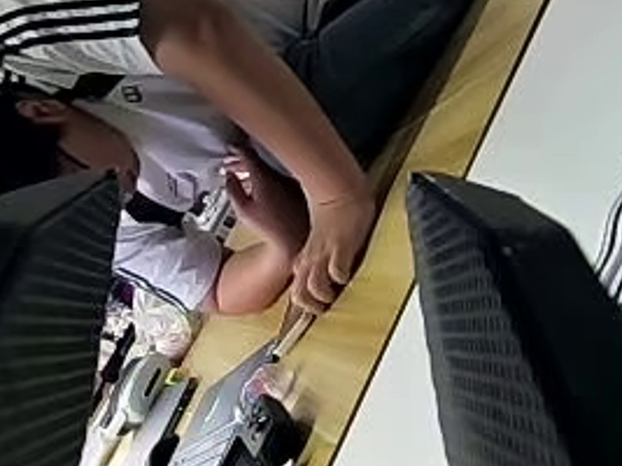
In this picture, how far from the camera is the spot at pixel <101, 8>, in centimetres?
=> 84.7cm
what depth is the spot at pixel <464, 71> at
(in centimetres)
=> 78.1cm
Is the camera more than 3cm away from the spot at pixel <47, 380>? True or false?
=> true
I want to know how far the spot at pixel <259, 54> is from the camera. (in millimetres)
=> 833mm
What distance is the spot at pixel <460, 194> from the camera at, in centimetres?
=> 8.9cm
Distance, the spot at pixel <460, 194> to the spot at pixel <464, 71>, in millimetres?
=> 730mm
